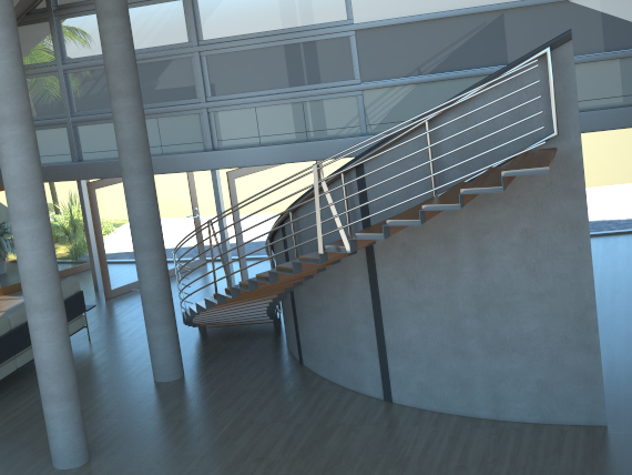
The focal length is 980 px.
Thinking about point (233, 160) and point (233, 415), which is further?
point (233, 160)

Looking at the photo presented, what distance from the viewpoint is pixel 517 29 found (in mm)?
14007

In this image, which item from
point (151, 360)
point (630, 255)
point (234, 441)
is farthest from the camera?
point (630, 255)

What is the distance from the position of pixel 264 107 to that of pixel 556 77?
22.4 ft

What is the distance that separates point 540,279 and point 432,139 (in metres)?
1.61

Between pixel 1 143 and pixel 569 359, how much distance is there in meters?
5.66

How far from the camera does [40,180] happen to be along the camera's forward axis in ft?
30.4

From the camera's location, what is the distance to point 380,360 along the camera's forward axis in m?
10.5

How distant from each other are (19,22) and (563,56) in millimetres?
10408

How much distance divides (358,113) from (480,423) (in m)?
6.12

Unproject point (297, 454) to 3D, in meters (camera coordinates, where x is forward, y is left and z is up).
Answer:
(9.54, 0.18, -2.06)

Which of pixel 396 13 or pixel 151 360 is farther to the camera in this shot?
pixel 396 13

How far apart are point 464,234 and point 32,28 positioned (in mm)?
9580

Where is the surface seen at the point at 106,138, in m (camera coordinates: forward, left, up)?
(15.93, 3.44, 1.63)

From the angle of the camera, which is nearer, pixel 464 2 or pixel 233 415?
pixel 233 415

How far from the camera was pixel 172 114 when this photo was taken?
15.4 metres

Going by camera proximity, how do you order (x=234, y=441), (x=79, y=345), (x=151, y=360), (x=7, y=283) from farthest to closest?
1. (x=7, y=283)
2. (x=79, y=345)
3. (x=151, y=360)
4. (x=234, y=441)

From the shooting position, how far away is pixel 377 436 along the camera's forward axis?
974cm

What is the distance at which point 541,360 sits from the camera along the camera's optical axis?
373 inches

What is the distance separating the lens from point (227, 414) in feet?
35.1

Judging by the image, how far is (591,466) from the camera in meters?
8.71

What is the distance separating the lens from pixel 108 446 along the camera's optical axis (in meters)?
10.2

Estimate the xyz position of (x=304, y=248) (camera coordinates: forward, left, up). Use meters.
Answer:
(11.17, 0.14, -0.12)
